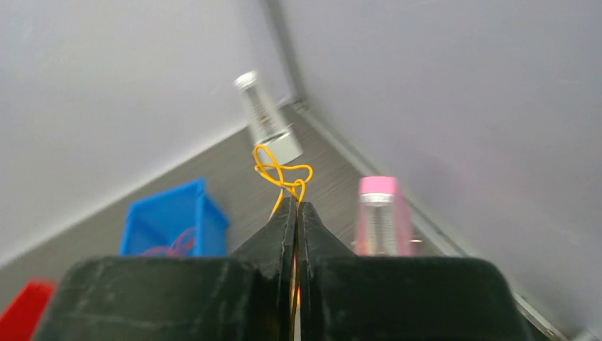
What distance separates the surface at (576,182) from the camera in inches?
11.0 inches

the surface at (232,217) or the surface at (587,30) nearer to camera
The surface at (587,30)

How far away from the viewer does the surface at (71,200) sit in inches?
28.7 inches

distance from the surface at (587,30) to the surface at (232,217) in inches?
22.7 inches

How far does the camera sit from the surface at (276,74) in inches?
31.4 inches

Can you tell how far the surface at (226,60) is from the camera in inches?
28.1 inches

